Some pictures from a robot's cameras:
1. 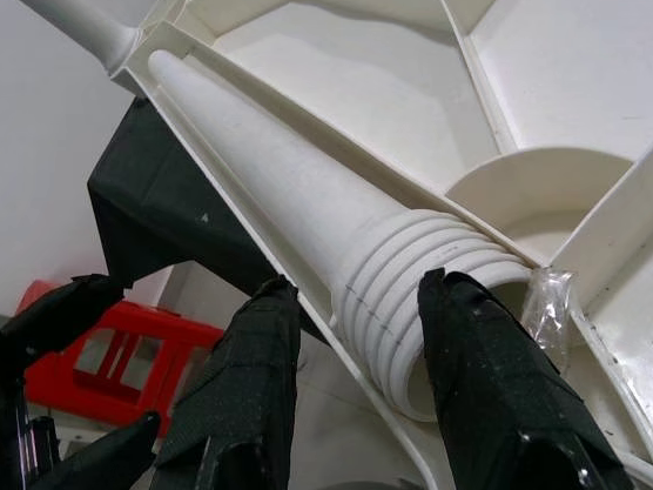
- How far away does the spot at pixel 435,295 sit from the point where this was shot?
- 8.9 cm, roughly.
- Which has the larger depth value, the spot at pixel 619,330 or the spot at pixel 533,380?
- The spot at pixel 619,330 lies farther out.
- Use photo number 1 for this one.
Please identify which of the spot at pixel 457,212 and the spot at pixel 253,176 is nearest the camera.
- The spot at pixel 457,212 is nearer.
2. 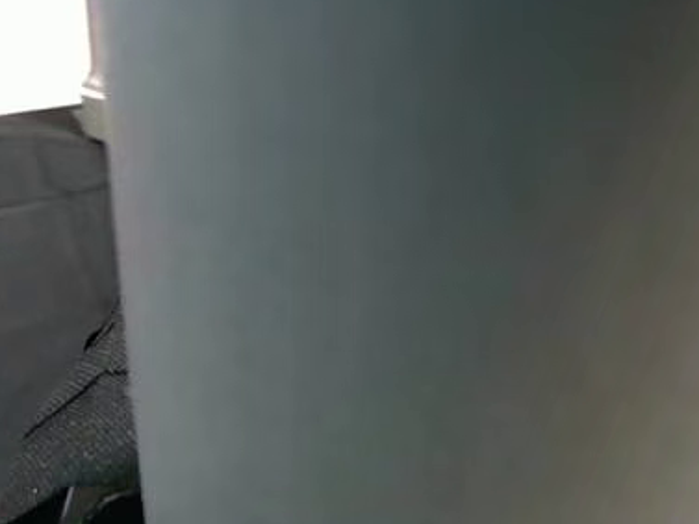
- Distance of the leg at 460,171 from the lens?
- Close to 4.2 cm.
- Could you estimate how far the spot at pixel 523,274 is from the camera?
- Estimated at 4.5 cm.
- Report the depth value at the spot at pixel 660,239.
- Roughly 4.5 cm from the viewpoint.
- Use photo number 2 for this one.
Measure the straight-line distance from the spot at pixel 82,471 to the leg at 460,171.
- Approximately 4.7 cm.
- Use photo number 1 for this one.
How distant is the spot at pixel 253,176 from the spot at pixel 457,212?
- I'd say 8.6 cm.
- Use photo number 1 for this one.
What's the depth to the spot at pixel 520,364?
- 6.9 cm from the camera.
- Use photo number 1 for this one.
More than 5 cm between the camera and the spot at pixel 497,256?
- Yes.
